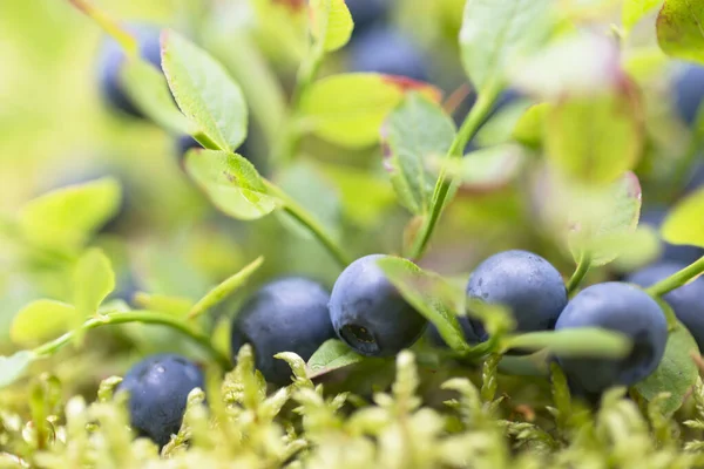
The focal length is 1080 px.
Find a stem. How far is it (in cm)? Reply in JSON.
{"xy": [136, 318], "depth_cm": 8.3}
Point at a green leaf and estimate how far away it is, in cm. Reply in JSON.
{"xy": [354, 106], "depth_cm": 10.1}
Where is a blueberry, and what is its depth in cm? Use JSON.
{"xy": [618, 319], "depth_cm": 7.5}
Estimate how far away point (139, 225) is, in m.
0.131
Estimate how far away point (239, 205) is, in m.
0.081
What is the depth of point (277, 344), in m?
0.085
